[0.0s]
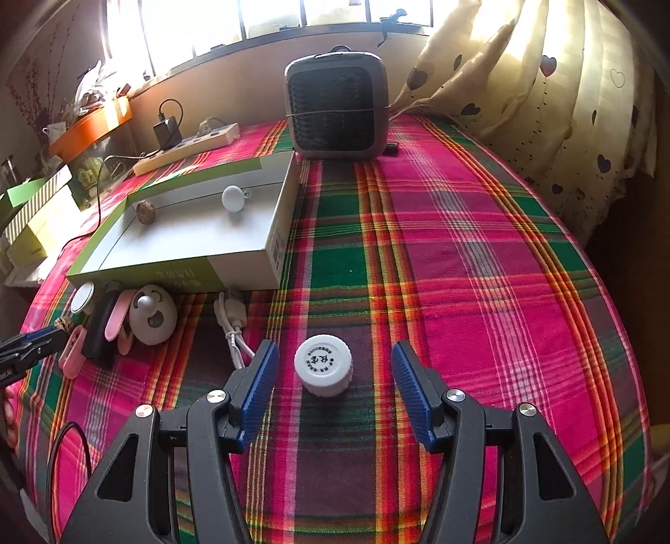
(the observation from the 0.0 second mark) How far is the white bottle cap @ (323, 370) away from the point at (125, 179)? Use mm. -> Looks like 661 mm.
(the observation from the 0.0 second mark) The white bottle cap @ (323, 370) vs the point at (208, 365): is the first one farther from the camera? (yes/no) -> No
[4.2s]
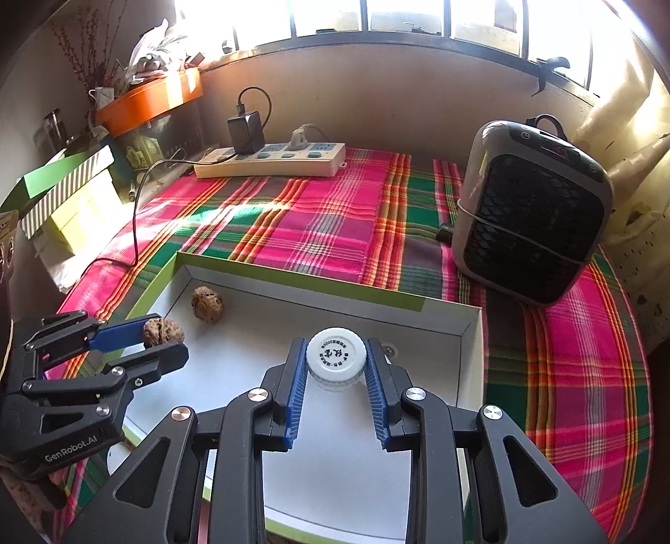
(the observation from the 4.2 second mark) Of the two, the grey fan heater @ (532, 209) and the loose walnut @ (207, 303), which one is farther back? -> My answer is the loose walnut.
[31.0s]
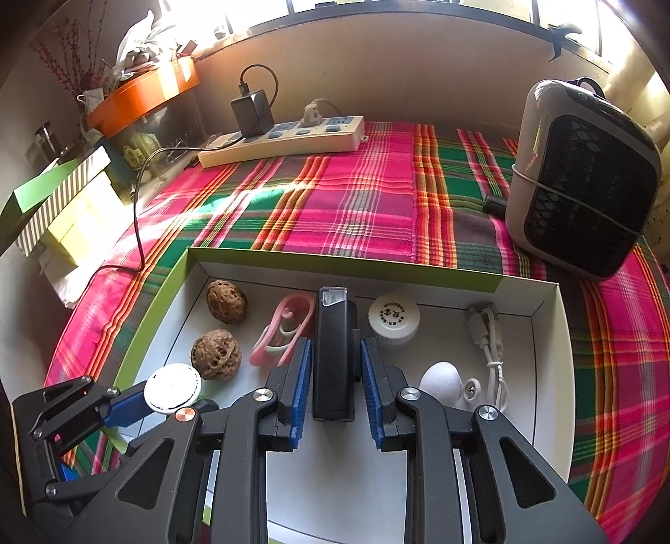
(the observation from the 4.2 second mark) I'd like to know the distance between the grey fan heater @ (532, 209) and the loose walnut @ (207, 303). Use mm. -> 230 mm or so.
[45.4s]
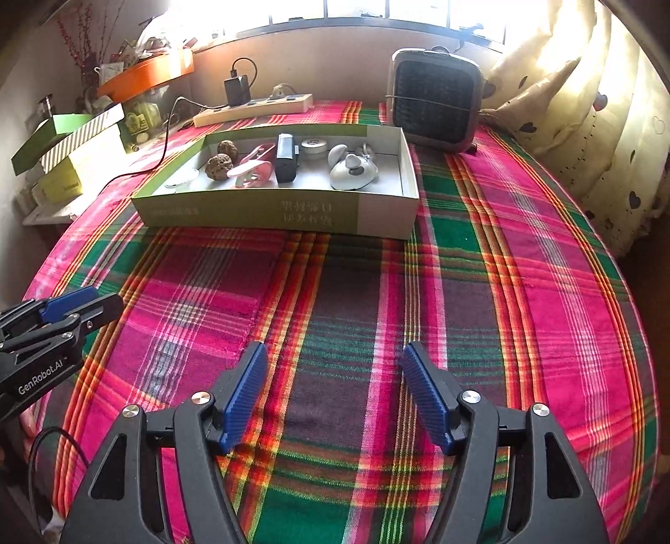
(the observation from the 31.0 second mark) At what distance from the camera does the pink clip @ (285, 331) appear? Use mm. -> 137 mm from the camera.
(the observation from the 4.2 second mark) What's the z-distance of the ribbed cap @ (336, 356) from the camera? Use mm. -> About 110 mm from the camera.
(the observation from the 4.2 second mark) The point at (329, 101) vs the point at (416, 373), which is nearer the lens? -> I'd say the point at (416, 373).
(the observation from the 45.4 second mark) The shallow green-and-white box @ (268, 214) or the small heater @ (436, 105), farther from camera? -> The small heater.
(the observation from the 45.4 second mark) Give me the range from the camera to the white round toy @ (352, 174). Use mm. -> I'd estimate 200 mm.
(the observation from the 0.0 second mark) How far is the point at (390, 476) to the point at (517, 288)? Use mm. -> approx 145 mm
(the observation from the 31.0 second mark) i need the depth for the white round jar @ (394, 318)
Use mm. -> The depth is 126 mm.
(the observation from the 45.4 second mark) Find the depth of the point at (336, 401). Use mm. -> The camera is 111 mm from the point at (336, 401).
